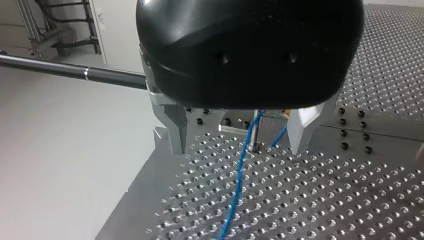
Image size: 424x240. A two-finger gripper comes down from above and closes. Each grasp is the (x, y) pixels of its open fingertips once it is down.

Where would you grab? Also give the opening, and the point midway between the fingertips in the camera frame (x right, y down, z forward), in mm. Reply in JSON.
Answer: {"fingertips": [[223, 200], [247, 205]], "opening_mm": 27, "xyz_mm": [24, 87, 345]}

